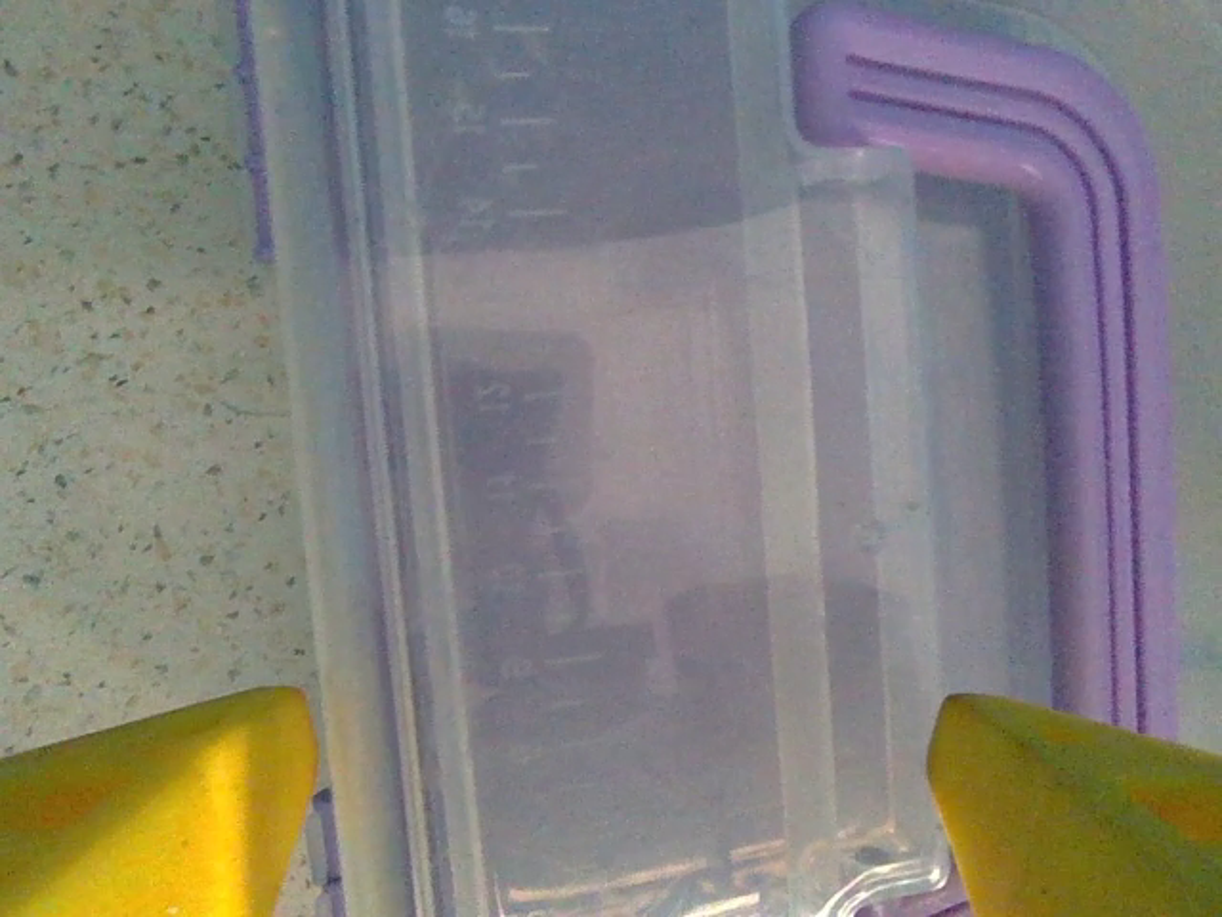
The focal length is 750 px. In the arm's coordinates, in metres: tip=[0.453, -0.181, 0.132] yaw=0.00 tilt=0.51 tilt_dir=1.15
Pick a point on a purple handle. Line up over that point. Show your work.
Purple handle: pixel (1093, 289)
Going straight down, the gripper lands at: (530, 574)
Offset right in the picture ≈ 0.183 m
Offset up in the picture ≈ 0.087 m
Picture right, in the arm's axes = (cos(yaw), sin(yaw)) = (cos(0.00), sin(0.00)) = (1.000, 0.000)
Picture up, in the arm's axes = (-sin(yaw), cos(yaw)) = (0.000, 1.000)
Move = offset right × picture right + offset up × picture up = 0.183 × (1.000, 0.000) + 0.087 × (0.000, 1.000) = (0.183, 0.087) m
Target = tip + move = (0.453, -0.181) + (0.183, 0.087) = (0.636, -0.094) m
Distance to move = √(0.183² + 0.087²) = 0.203 m
Lined up before the move (within 0.02 m)? 0.203 ≥ 0.02, so no
